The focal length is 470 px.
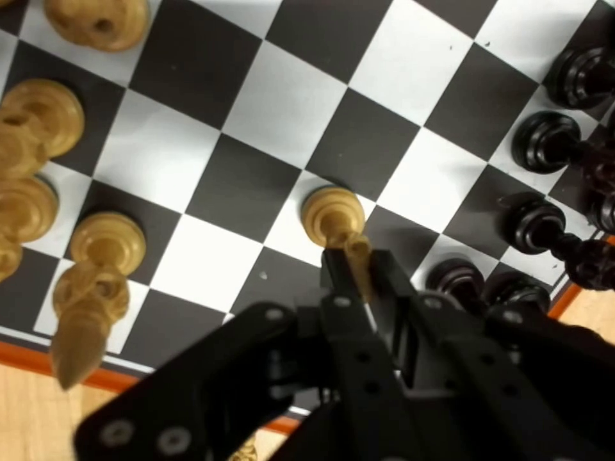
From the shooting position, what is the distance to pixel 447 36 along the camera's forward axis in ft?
0.65

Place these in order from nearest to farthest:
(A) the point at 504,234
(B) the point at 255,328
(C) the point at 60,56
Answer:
(B) the point at 255,328 → (C) the point at 60,56 → (A) the point at 504,234

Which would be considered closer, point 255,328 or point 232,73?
point 255,328

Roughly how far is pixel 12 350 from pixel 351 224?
16.9 centimetres

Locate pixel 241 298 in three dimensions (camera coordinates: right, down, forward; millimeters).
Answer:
(-32, 33, 225)

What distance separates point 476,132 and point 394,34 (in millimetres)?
60

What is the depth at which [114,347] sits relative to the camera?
0.22 m

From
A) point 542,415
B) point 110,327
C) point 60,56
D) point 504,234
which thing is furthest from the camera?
point 504,234

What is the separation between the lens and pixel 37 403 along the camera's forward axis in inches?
9.63

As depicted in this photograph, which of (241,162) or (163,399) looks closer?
(163,399)

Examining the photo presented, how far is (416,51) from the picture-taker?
0.20 m

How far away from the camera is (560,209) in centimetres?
23.6

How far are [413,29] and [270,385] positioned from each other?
0.15 m

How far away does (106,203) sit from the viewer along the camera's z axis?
0.19m

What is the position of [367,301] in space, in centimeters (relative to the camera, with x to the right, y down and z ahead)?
(2.1, 2.5, 16.6)

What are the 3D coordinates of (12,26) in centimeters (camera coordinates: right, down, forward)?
(-10.4, -7.2, 16.0)

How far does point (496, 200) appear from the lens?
9.29 inches

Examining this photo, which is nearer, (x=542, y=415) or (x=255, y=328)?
(x=542, y=415)

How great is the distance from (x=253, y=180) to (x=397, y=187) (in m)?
0.07

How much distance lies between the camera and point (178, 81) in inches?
7.08

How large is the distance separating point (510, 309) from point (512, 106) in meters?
0.13

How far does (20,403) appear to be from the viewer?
242 millimetres

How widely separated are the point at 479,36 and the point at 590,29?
5.1cm
